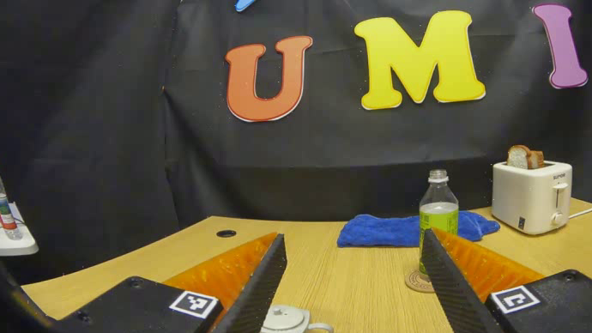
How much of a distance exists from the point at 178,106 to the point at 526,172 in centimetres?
108.7

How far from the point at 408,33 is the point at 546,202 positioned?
61.5 cm

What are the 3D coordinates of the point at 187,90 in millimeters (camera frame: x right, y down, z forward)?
(-418, -299, 938)

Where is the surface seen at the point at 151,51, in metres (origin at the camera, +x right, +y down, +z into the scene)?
(-0.604, -0.474, 0.896)

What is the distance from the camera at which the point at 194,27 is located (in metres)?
0.928

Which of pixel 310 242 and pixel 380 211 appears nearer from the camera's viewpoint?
pixel 310 242

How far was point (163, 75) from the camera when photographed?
3.144ft

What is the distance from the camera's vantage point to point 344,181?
760 millimetres

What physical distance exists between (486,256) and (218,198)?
94.5 centimetres

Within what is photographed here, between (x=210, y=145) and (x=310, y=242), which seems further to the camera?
(x=210, y=145)

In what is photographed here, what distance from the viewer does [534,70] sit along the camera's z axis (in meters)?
0.476

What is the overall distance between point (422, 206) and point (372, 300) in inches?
7.25

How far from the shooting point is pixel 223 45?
3.001 ft

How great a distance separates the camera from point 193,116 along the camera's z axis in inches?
36.99

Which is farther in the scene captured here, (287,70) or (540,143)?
(287,70)

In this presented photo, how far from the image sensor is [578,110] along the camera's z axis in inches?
17.22

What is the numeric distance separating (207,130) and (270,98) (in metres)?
0.273

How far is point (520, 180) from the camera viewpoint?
416mm

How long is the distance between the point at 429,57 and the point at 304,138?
0.445m

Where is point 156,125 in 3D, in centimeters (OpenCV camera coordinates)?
(-54.7, -15.1, 95.9)

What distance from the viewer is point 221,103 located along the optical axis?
91.1cm
